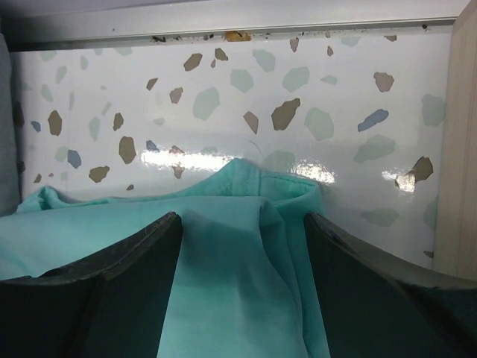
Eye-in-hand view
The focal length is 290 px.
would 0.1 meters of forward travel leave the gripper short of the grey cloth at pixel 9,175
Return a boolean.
false
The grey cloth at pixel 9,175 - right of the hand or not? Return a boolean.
false
